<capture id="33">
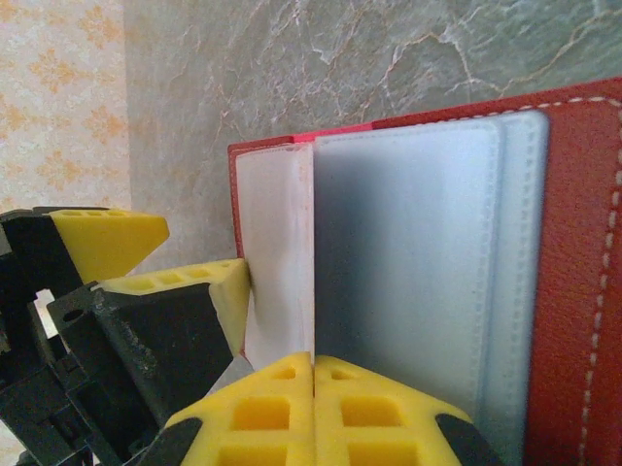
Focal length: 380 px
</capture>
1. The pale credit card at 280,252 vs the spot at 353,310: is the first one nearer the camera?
no
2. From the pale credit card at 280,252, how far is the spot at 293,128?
47 millimeters or so.
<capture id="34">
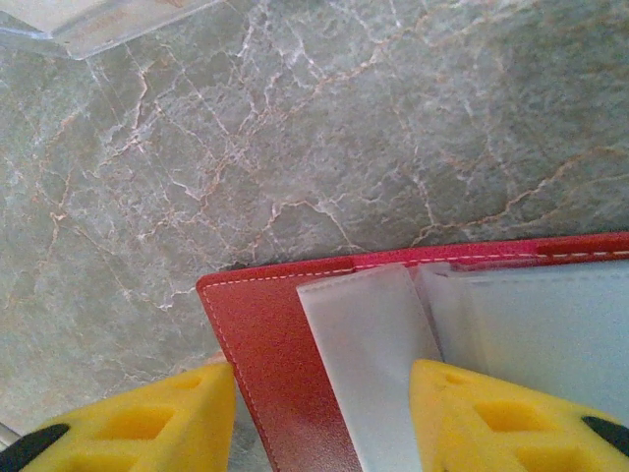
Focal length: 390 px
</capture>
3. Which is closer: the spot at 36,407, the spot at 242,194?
The spot at 242,194 sits closer.
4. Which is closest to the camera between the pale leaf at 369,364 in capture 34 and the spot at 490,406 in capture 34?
The spot at 490,406 in capture 34 is nearer.
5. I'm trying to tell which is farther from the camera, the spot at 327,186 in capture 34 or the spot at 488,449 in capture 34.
the spot at 327,186 in capture 34
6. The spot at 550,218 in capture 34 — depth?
I'd say 74 millimeters.
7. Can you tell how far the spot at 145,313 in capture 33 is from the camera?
It's about 122 millimeters away.
